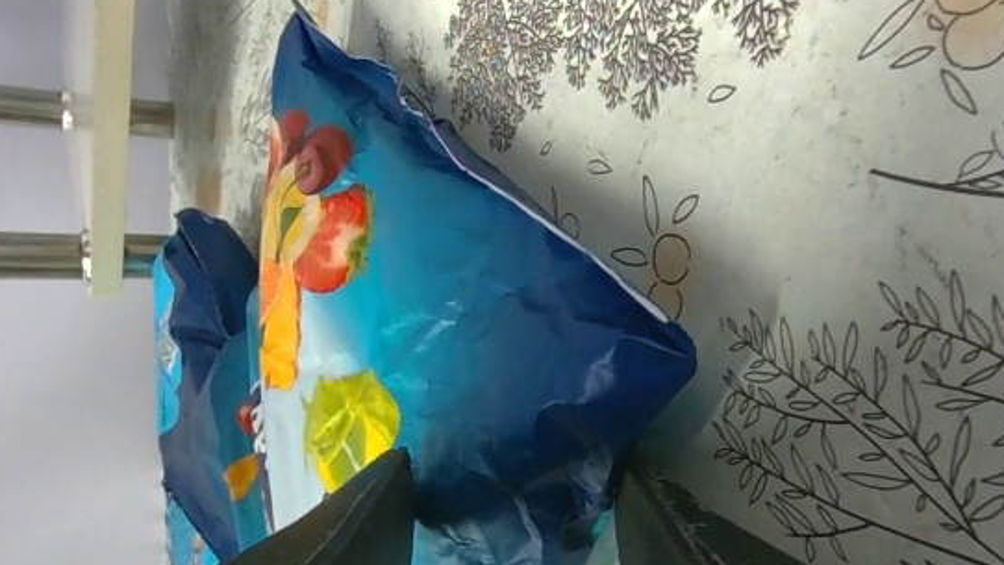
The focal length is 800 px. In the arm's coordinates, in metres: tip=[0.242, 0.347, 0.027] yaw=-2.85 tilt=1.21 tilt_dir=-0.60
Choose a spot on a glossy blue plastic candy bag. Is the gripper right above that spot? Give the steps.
Glossy blue plastic candy bag: pixel (462, 347)
Where the gripper would land: (512, 468)
Error right in the image ≈ -0.003 m
Error up in the image ≈ 0.023 m
Image right, in the arm's axes = (cos(yaw), sin(yaw)) = (cos(-2.85), sin(-2.85)) = (-0.958, -0.287)
Image up, in the arm's axes = (-sin(yaw), cos(yaw)) = (0.287, -0.958)
Move = error right · image right + error up · image up = -0.003 · (-0.958, -0.287) + 0.023 · (0.287, -0.958) = (0.009, -0.021) m
New position = tip + move = (0.242, 0.347) + (0.009, -0.021) = (0.251, 0.326) m
Distance to move = √(0.009² + (-0.021)²) = 0.023 m
Lined up (within 0.02 m)? 0.023 ≥ 0.02, so no
